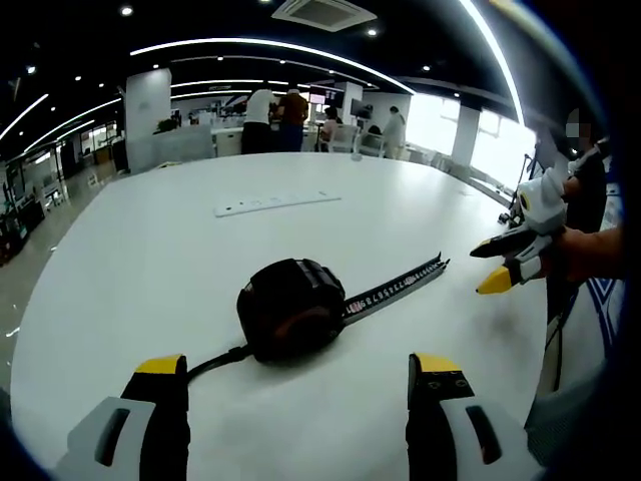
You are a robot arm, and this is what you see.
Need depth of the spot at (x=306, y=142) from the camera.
332.6 cm
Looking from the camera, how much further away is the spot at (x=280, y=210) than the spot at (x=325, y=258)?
10.9 cm
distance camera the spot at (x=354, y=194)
54.4 cm
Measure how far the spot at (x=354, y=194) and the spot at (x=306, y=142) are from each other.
330.0 cm
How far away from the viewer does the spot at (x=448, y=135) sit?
400.6 cm
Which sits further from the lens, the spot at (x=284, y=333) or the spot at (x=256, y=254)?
the spot at (x=256, y=254)
